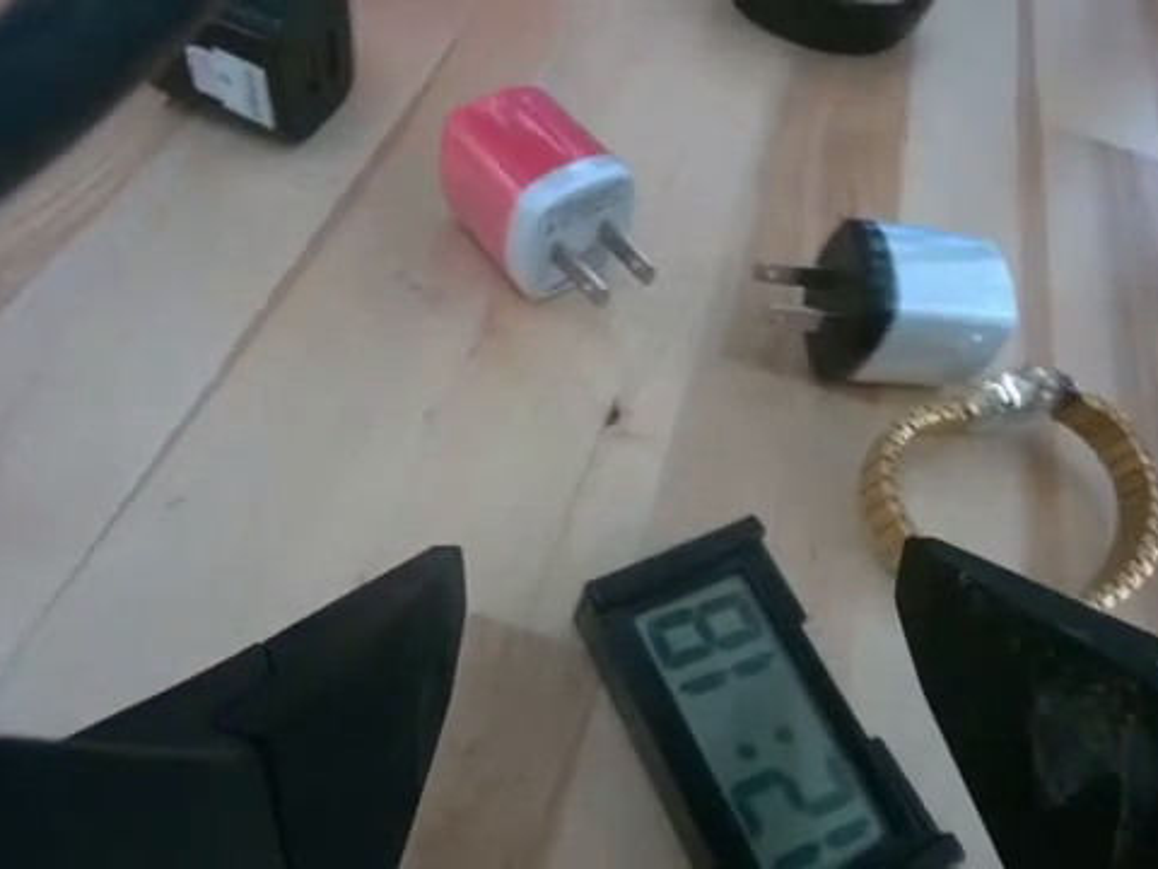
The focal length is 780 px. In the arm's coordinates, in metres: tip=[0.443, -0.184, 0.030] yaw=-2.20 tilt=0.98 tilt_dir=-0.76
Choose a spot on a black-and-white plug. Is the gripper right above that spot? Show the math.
Black-and-white plug: at (903, 305)
Spot straight below the gripper: (659, 634)
Offset right in the picture ≈ 0.049 m
Offset up in the picture ≈ 0.065 m
Picture right, in the arm's axes = (cos(yaw), sin(yaw)) = (cos(-2.20), sin(-2.20)) = (-0.589, -0.808)
Picture up, in the arm's axes = (-sin(yaw), cos(yaw)) = (0.808, -0.589)
Move = offset right · picture right + offset up · picture up = 0.049 · (-0.589, -0.808) + 0.065 · (0.808, -0.589) = (0.024, -0.078) m
Target = tip + move = (0.443, -0.184) + (0.024, -0.078) = (0.467, -0.262) m
Length of the move = √(0.024² + (-0.078)²) = 0.082 m
Lined up (within 0.02 m)? 0.082 ≥ 0.02, so no
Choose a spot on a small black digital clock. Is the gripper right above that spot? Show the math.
Small black digital clock: at (773, 722)
Spot straight below the gripper: (659, 634)
Offset right in the picture ≈ 0.019 m
Offset up in the picture ≈ -0.013 m
Picture right, in the arm's axes = (cos(yaw), sin(yaw)) = (cos(-2.20), sin(-2.20)) = (-0.589, -0.808)
Picture up, in the arm's axes = (-sin(yaw), cos(yaw)) = (0.808, -0.589)
Move = offset right · picture right + offset up · picture up = 0.019 · (-0.589, -0.808) + (-0.013) · (0.808, -0.589) = (-0.022, -0.008) m
Target = tip + move = (0.443, -0.184) + (-0.022, -0.008) = (0.421, -0.192) m
Length of the move = √((-0.022)² + (-0.008)²) = 0.023 m
Lined up (within 0.02 m)? 0.023 ≥ 0.02, so no
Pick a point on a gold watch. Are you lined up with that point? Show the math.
Gold watch: at (1050, 471)
Spot straight below the gripper: (659, 634)
Offset right in the picture ≈ 0.093 m
Offset up in the picture ≈ 0.047 m
Picture right, in the arm's axes = (cos(yaw), sin(yaw)) = (cos(-2.20), sin(-2.20)) = (-0.589, -0.808)
Picture up, in the arm's axes = (-sin(yaw), cos(yaw)) = (0.808, -0.589)
Move = offset right · picture right + offset up · picture up = 0.093 · (-0.589, -0.808) + 0.047 · (0.808, -0.589) = (-0.017, -0.103) m
Target = tip + move = (0.443, -0.184) + (-0.017, -0.103) = (0.426, -0.287) m
Length of the move = √((-0.017)² + (-0.103)²) = 0.104 m
Lined up (within 0.02 m)? 0.104 ≥ 0.02, so no
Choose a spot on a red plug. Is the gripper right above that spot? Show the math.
Red plug: at (531, 196)
Spot straight below the gripper: (659, 634)
Offset right in the picture ≈ -0.027 m
Offset up in the picture ≈ 0.080 m
Picture right, in the arm's axes = (cos(yaw), sin(yaw)) = (cos(-2.20), sin(-2.20)) = (-0.589, -0.808)
Picture up, in the arm's axes = (-sin(yaw), cos(yaw)) = (0.808, -0.589)
Move = offset right · picture right + offset up · picture up = -0.027 · (-0.589, -0.808) + 0.080 · (0.808, -0.589) = (0.081, -0.025) m
Target = tip + move = (0.443, -0.184) + (0.081, -0.025) = (0.524, -0.209) m
Length of the move = √(0.081² + (-0.025)²) = 0.085 m
Lined up (within 0.02 m)? 0.085 ≥ 0.02, so no
